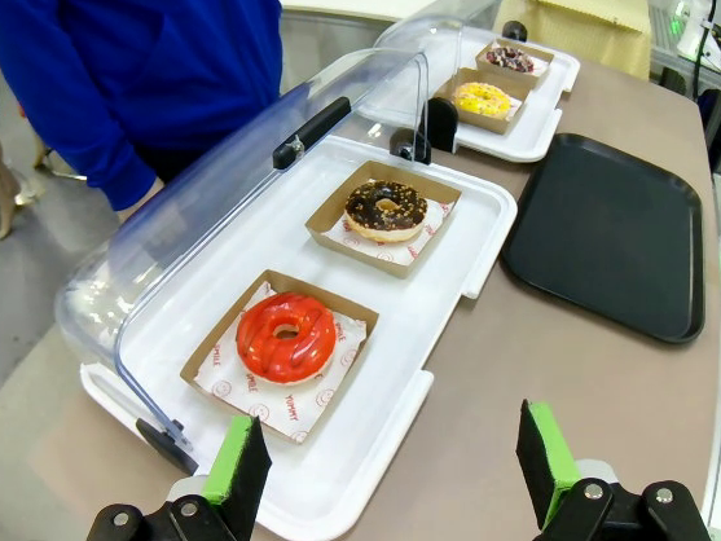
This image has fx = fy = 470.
I need the depth offset of the point at <288, 474> relative to the point at <220, 500>, please. No need to be exact. Around 264 millimeters.
I need the depth offset of the chocolate donut at <387, 210> relative to the red donut at <285, 338>, please. No need to be exact. Around 115 millimeters.
I need the depth offset of the point at <554, 5> relative to the point at <495, 150>, please. No need to be exact. Around 818 millimeters.
I need the depth offset of the point at <14, 189> relative to the point at <192, 324>, please. No need to be exact. Around 1599 millimeters.
Check whether the distance from the camera to the point at <166, 36> is below 210 millimeters. No.
How far do you reckon the chocolate donut at <387, 210> is from the red donut at <285, 338>? No need to be exact. Around 200 millimeters.
